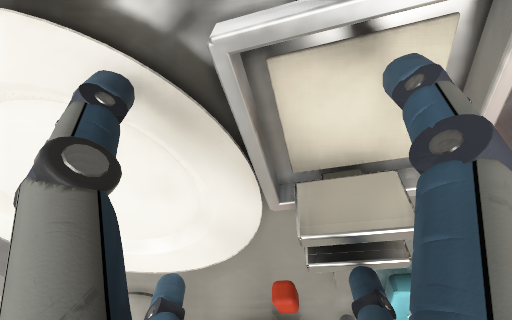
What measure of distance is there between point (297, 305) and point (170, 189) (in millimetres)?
134

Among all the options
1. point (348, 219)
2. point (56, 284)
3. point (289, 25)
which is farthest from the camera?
point (348, 219)

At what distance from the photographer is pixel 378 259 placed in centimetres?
17.2

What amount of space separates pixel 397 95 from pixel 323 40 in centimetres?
5.6

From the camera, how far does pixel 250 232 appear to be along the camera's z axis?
0.227m

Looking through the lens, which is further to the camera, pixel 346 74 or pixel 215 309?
pixel 215 309

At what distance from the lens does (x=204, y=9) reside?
0.120 meters

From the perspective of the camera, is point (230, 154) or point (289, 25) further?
point (230, 154)

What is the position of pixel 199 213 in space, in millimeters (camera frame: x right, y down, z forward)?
(-50, 48, 228)

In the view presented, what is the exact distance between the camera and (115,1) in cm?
12.0

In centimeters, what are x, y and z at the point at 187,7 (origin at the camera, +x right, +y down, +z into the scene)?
(-3.2, -7.1, 12.0)

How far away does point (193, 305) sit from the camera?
1.461 ft

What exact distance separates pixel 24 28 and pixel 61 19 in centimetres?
1.8

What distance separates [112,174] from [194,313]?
1.669 ft

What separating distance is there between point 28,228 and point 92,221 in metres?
0.010

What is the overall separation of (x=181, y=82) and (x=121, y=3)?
4.4 centimetres

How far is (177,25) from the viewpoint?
126 mm

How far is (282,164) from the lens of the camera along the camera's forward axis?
0.190 m

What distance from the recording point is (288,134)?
16.6 centimetres

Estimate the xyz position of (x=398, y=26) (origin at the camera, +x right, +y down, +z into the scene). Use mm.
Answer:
(67, -62, 120)

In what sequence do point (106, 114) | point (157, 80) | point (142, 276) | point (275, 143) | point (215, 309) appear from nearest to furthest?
point (106, 114) → point (157, 80) → point (275, 143) → point (142, 276) → point (215, 309)

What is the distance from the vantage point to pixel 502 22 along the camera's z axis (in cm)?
10.8

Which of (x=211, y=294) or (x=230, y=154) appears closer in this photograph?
(x=230, y=154)
